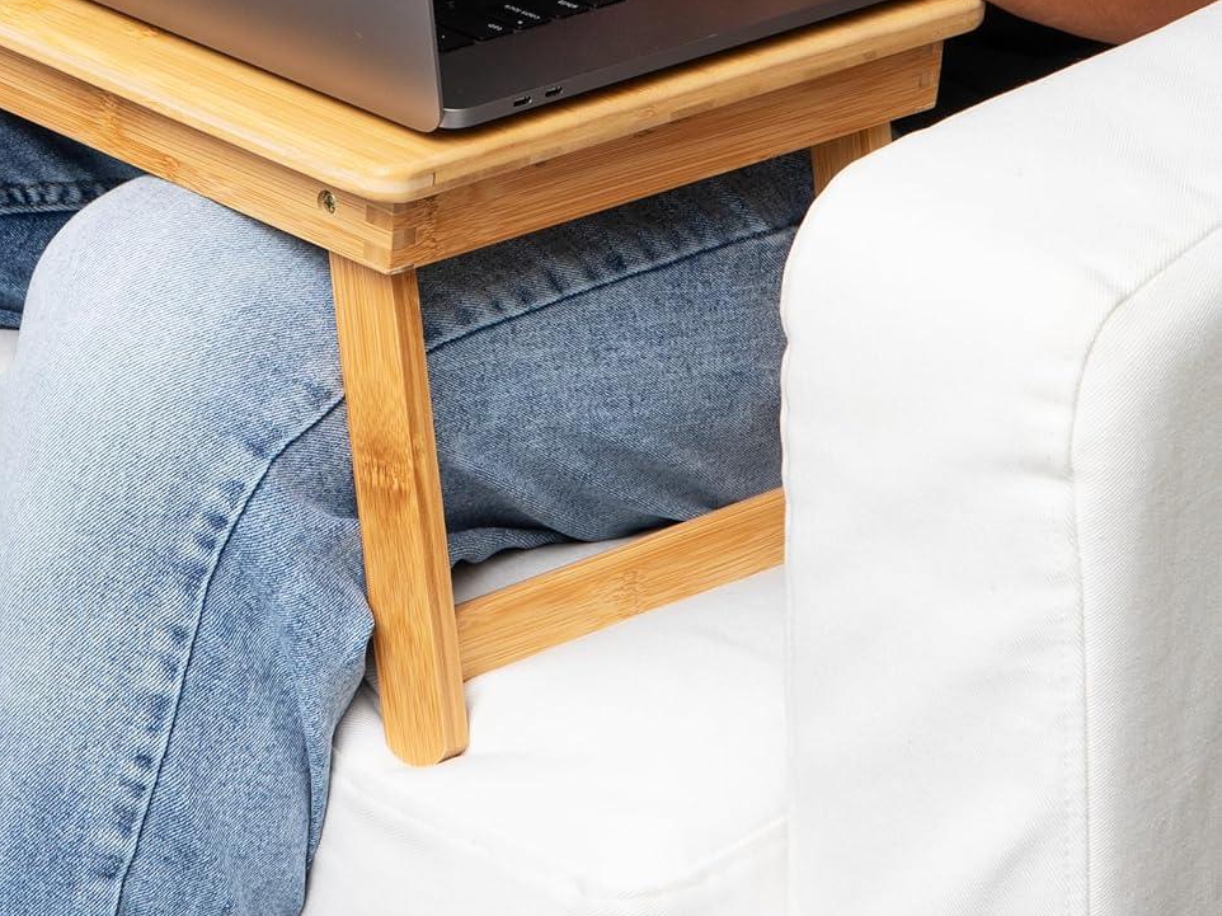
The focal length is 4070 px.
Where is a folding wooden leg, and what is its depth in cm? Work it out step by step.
Position in the image: (402, 511)
Edge pixels: (371, 271), (432, 762)
Span in the image = sqrt((432 - 371)^2 + (762 - 271)^2) = 495 px
Actual span ≈ 15.4 cm
Depth = focal length * actual span / span in the image = 4070 * 15.4 / 495 = 126.6 cm
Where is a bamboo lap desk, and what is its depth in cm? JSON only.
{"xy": [247, 161], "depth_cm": 127.1}
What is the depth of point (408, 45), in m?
1.202
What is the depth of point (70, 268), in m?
1.334
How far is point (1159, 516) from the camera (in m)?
1.192
